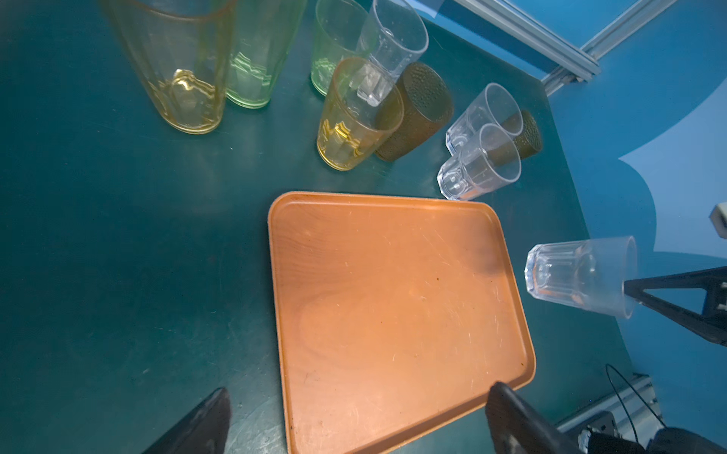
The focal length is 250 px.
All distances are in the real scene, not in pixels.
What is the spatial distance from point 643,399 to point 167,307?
86.2cm

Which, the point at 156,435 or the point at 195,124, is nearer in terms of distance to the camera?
the point at 156,435

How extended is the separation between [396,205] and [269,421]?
0.894 ft

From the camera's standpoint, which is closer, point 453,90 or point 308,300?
point 308,300

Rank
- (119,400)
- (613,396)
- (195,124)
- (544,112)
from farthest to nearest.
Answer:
(544,112) > (613,396) > (195,124) > (119,400)

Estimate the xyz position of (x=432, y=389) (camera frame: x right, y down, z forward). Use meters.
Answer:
(0.090, 0.159, 0.312)

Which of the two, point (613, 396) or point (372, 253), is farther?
point (613, 396)

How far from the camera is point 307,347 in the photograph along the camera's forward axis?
10.17 inches

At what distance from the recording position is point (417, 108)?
27.8cm

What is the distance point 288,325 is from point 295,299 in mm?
24

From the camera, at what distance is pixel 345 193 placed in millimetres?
327

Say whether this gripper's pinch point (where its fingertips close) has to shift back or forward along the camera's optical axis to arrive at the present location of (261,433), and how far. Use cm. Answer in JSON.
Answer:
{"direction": "forward", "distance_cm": 13.2}

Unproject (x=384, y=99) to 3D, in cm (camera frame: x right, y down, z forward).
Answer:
(3.0, -16.1, 29.1)

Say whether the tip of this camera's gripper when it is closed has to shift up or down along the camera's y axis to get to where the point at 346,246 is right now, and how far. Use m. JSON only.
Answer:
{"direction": "up", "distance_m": 0.054}

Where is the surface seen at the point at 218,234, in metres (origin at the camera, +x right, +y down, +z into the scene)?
(-0.137, -0.014, 0.249)

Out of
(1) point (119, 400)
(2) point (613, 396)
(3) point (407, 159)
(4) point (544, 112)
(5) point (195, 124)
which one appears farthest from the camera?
(4) point (544, 112)

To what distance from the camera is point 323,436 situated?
0.246 meters

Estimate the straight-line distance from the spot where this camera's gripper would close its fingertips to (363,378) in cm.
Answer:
19.9

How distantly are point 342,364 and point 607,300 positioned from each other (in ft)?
0.967

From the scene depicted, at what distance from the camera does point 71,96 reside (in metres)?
0.224

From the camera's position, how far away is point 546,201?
0.551m

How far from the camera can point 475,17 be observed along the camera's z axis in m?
0.519

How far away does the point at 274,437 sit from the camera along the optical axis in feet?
0.755

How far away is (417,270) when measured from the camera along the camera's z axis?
0.344m

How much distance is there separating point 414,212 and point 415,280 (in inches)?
3.71

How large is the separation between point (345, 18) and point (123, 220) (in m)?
0.314

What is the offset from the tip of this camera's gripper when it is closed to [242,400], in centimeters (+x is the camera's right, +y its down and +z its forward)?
(-10.3, 7.3, 13.2)
